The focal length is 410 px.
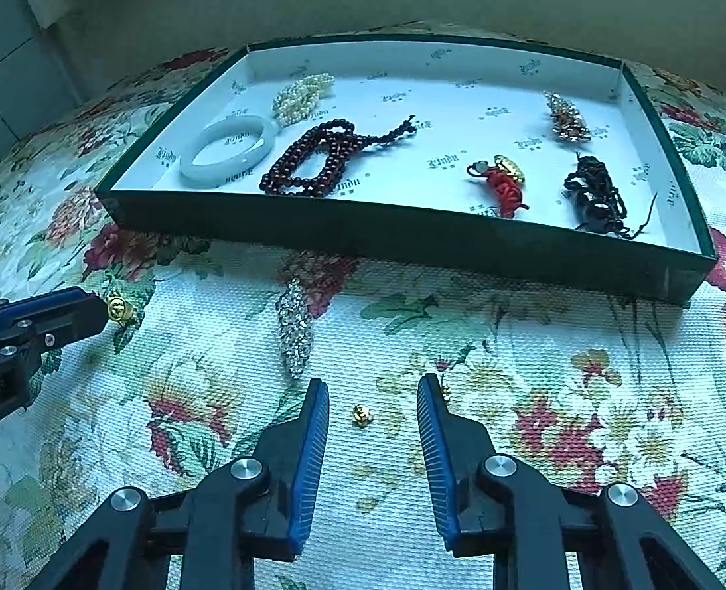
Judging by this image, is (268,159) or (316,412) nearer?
(316,412)

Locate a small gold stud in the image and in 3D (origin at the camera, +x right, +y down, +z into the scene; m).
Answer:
[362, 414], at (0.000, 0.044, 0.146)

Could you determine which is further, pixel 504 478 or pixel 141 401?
pixel 141 401

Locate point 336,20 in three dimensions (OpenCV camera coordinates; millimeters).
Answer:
(-39, -379, 472)

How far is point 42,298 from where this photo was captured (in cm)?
14.6

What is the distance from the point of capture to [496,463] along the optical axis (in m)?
0.073

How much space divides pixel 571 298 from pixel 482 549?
5.15 inches

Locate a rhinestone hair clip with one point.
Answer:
[295, 326]

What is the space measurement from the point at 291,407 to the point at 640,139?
26.2 cm

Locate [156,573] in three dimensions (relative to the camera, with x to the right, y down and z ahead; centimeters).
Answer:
(-3.8, 5.1, 5.4)

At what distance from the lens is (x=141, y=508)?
0.059 metres

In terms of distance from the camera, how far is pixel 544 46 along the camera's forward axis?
0.249 m

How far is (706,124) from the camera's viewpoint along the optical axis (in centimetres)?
26.7

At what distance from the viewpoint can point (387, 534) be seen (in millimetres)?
120

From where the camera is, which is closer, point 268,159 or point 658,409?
point 658,409

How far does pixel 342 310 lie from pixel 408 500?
0.274 feet

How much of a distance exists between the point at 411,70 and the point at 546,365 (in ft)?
0.857

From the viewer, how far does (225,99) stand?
0.308 m

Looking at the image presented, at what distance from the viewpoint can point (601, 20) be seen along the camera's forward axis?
37.5cm
